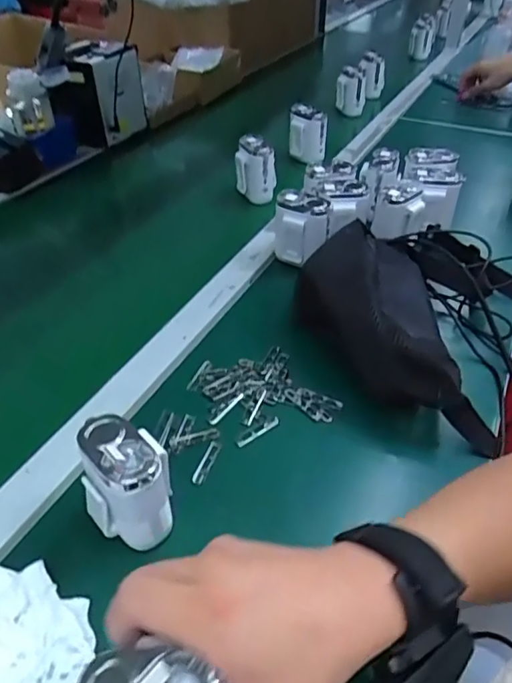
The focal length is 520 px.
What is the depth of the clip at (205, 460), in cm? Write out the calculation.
Endpoints: (218, 440), (195, 485)
Physical size ≈ 4.2 cm
Apparent size = √((218 - 195)² + (485 - 440)²) = 51 px
Depth = focal length · physical size / apparent size = 520 · 4.2 / 51 = 42.8 cm
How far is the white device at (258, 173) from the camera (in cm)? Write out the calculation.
Endpoints: (253, 134), (257, 205)
Physical size ≈ 10.6 cm
Apparent size = √((257 - 253)² + (205 - 134)²) = 71 px
Depth = focal length · physical size / apparent size = 520 · 10.6 / 71 = 77.6 cm
